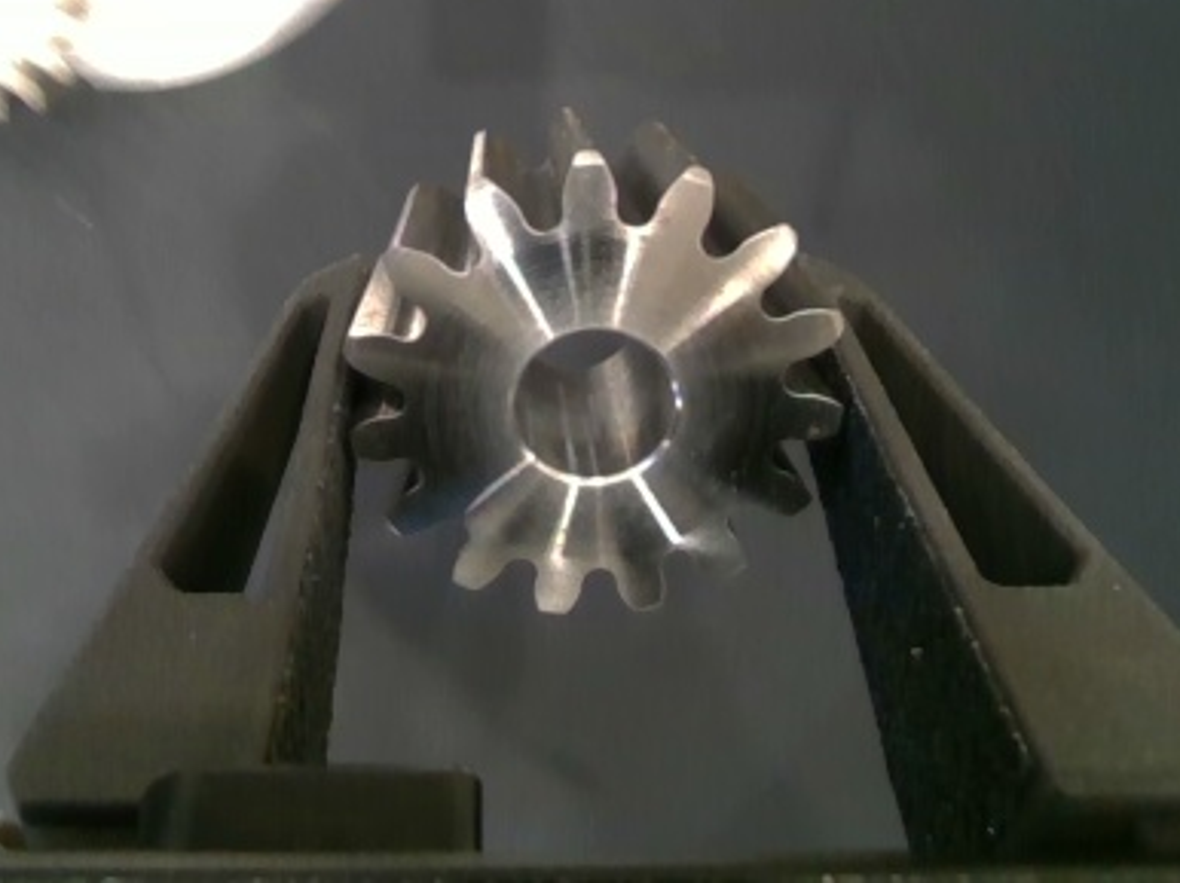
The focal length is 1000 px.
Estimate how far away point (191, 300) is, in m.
0.244
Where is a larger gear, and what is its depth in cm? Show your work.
Position in the image: (661, 407)
Edge pixels: (371, 287), (785, 462)
Size in the image = sqrt((785 - 371)^2 + (462 - 287)^2) = 449 px
Physical size ≈ 4.7 cm
Depth = focal length * physical size / size in the image = 1000 * 4.7 / 449 = 10.5 cm
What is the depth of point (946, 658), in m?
0.077
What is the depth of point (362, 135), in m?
0.232
